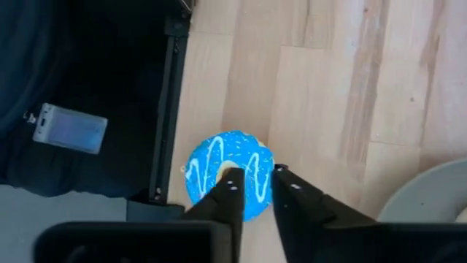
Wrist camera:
To be level with the blue donut, the gripper must still advance 87 mm.
For the arm to point straight at the grey plate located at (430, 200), its up/down shift in the gripper's own frame is 72 mm down.
The axial distance from the jaws to the grey plate is 76 mm.
